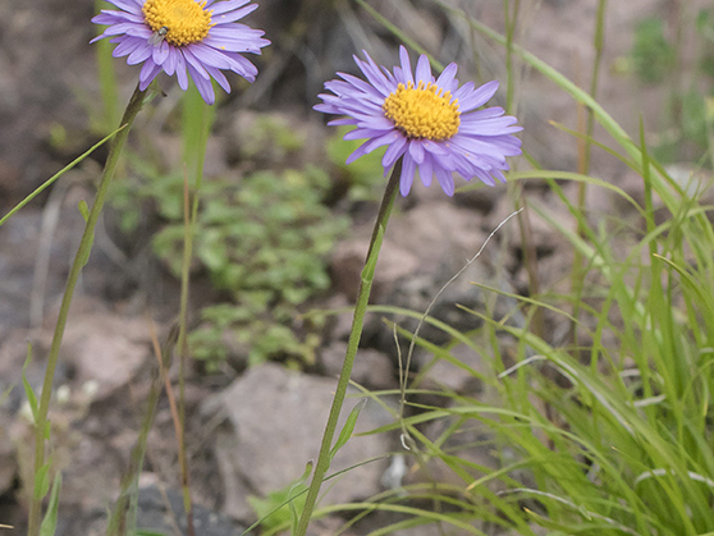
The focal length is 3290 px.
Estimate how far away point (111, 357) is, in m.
1.282
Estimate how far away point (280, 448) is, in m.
1.150
